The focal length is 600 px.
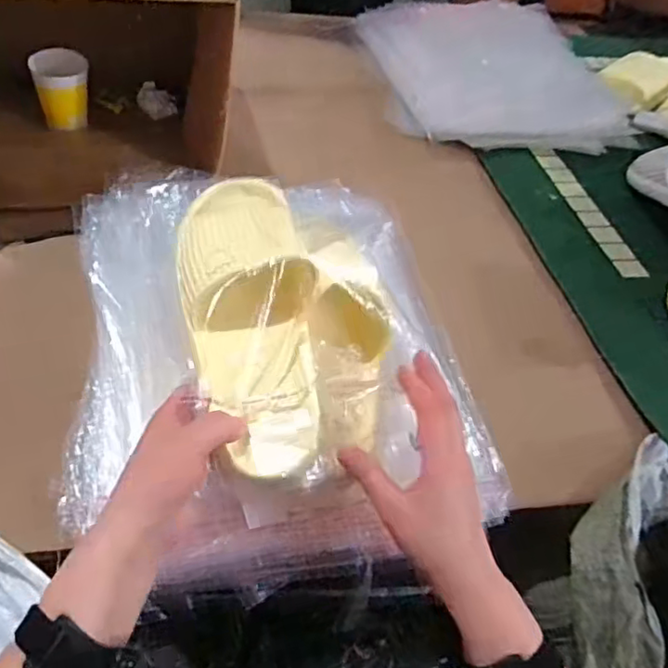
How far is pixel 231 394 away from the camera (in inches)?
16.23

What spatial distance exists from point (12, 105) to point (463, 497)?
80.4cm

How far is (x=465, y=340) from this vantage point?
2.412 ft

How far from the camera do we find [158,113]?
0.799 m

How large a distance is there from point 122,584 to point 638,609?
16.16 inches

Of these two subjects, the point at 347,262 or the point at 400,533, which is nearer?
the point at 400,533

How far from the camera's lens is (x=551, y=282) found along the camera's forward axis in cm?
76.4

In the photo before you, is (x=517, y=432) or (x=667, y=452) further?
(x=517, y=432)

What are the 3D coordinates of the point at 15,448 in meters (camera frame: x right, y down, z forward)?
(-0.270, 0.096, 0.472)

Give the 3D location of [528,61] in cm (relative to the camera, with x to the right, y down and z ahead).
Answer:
(31.5, -45.6, 105.2)

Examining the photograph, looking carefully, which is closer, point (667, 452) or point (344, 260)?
point (344, 260)

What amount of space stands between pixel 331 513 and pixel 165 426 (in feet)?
0.546

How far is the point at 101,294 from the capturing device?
553 millimetres

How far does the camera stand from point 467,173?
34.82 inches

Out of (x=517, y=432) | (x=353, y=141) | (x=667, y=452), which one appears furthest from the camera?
(x=353, y=141)

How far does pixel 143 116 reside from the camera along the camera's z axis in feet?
2.612

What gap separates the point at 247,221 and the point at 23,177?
399mm

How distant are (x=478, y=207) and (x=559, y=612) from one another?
0.497 meters

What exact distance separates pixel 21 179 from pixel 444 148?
58.9cm

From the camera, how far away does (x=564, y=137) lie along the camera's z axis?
0.997 metres

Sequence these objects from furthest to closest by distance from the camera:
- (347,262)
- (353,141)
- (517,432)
(353,141)
(517,432)
(347,262)

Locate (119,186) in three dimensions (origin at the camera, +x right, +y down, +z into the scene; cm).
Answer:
(-24.1, -16.5, 63.6)

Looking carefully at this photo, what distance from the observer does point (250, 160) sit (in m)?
0.841
